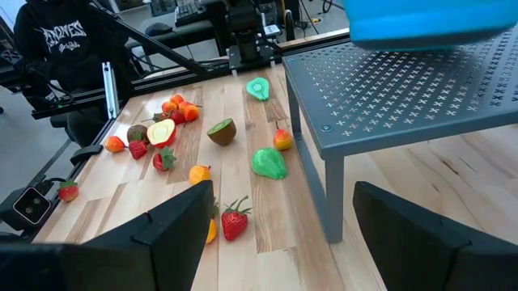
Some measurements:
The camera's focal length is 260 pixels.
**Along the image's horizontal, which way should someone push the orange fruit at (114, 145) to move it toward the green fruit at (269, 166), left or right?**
right

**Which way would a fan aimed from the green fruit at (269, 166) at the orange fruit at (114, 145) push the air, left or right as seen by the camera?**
left

